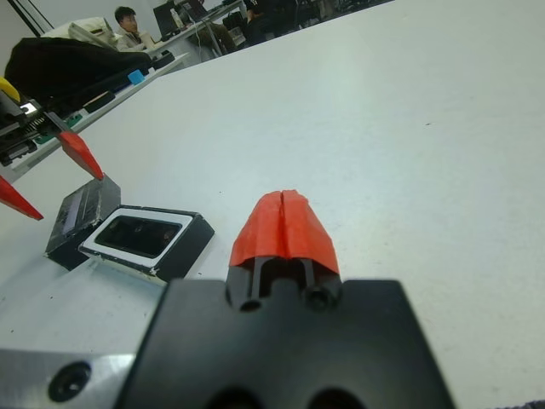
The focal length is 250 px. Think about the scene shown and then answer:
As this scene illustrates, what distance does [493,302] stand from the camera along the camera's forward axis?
0.094m

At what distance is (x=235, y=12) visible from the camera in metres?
2.622

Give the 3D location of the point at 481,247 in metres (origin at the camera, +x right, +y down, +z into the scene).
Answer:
(0.087, 0.012, 0.109)

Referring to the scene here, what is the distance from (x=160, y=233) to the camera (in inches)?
6.85

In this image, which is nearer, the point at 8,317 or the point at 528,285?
the point at 528,285

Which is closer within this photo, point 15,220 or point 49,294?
point 49,294

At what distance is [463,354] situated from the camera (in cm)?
8.7

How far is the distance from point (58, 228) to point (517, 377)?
0.325m

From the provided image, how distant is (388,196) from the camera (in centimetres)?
14.8

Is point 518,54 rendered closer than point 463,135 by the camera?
No

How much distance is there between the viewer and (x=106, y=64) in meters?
0.971

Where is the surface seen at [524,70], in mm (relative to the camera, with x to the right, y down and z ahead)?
(182, -112, 182)

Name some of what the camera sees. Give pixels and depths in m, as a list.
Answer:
- person [128, 21]: 2.156 m

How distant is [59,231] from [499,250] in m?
0.319

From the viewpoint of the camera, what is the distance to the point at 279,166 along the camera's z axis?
0.214 meters

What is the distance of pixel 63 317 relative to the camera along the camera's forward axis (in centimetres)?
18.3

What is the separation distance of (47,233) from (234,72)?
399 millimetres

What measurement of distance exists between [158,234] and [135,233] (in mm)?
28
